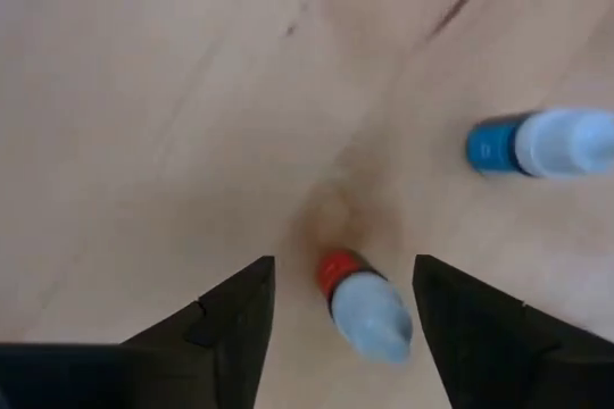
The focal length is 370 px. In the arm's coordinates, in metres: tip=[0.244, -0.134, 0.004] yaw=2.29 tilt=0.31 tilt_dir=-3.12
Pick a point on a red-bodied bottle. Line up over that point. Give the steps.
Red-bodied bottle: at (362, 306)
Spot straight below the gripper: (334, 272)
Error right in the image: about 0.002 m
Error up in the image: about -0.004 m
Image right, in the arm's axes = (cos(yaw), sin(yaw)) = (cos(2.29), sin(2.29)) = (-0.659, 0.752)
Image up, in the arm's axes = (-sin(yaw), cos(yaw)) = (-0.752, -0.659)
Move = error right * image right + error up * image up = 0.002 * (-0.659, 0.752) + (-0.004) * (-0.752, -0.659) = (0.002, 0.004) m
New position = tip + move = (0.244, -0.134) + (0.002, 0.004) = (0.246, -0.130) m
Distance to move = sqrt(0.002^2 + 0.004^2) = 0.004 m
Lined up before moving (within 0.02 m)? 0.004 < 0.02, so yes
